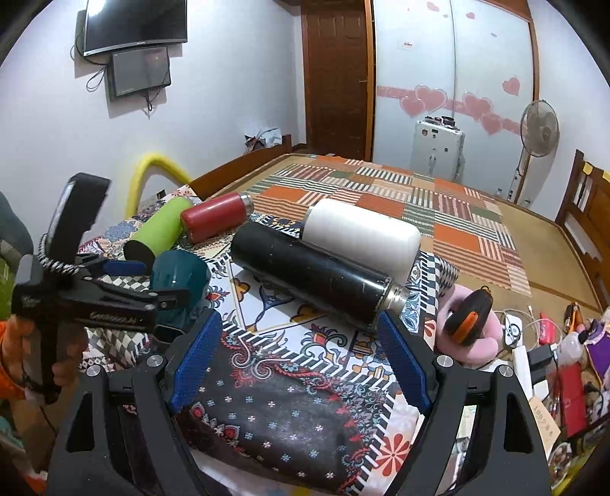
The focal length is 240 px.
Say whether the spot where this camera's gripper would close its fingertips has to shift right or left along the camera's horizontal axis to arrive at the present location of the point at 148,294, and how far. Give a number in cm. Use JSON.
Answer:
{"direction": "left", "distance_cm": 10.3}

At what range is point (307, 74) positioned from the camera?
2206mm

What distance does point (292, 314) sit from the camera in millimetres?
254

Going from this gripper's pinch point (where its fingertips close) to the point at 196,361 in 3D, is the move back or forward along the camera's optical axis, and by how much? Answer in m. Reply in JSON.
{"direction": "back", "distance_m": 0.047}

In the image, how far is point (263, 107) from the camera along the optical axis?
197.4 centimetres

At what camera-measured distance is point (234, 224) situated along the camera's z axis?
15.54 inches

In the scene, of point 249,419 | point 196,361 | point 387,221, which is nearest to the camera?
point 196,361

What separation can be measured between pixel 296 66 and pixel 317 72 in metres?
0.282

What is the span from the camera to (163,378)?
2.66 inches

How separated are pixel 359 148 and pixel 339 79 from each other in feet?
2.882

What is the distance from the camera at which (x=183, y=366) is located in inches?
2.81

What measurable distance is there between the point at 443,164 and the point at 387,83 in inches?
33.75

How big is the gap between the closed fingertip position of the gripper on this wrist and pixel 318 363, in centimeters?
10.5

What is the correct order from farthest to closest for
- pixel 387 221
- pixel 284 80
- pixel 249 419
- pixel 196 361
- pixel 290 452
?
1. pixel 284 80
2. pixel 387 221
3. pixel 249 419
4. pixel 290 452
5. pixel 196 361

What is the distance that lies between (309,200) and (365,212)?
643 millimetres

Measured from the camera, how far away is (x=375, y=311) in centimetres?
19.3

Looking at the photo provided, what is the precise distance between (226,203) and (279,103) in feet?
7.741

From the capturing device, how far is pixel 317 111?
247.1 cm

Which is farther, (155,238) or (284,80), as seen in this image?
(284,80)

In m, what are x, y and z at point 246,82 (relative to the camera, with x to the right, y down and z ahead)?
(-0.453, -1.498, 1.638)

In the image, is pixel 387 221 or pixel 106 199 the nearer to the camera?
pixel 387 221

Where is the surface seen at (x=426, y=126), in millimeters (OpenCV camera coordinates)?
(909, -894, 1310)

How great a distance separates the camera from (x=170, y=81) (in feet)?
3.181

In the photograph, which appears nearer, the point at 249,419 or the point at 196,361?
the point at 196,361

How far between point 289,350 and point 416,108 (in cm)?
209.4

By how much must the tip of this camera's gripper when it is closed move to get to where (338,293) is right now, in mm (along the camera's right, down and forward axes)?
(36, 0, 82)

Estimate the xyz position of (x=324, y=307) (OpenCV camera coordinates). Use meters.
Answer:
(0.026, 0.053, 0.227)
